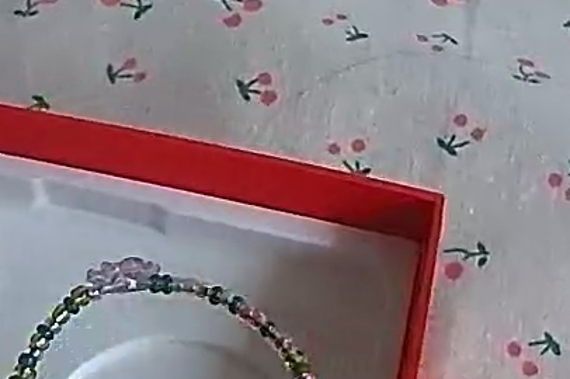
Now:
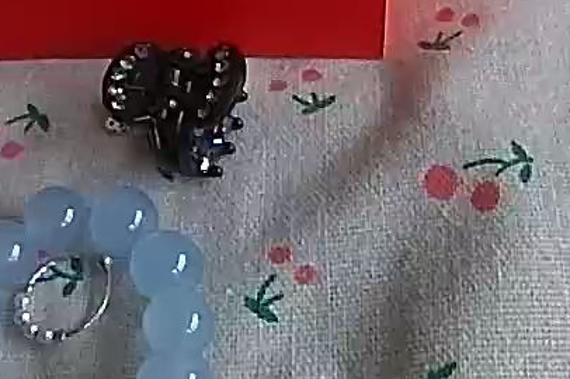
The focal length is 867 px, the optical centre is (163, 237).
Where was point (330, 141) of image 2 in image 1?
out of view
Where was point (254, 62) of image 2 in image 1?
out of view
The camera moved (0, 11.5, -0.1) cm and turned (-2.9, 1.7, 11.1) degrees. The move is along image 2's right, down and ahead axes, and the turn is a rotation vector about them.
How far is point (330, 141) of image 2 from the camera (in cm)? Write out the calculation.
Same point in image 1: out of view, so can't triangulate
Depth by eye: about 15.0 cm
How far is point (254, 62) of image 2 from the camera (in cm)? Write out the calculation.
Same point in image 1: out of view, so can't triangulate
Depth by eye: about 16.5 cm
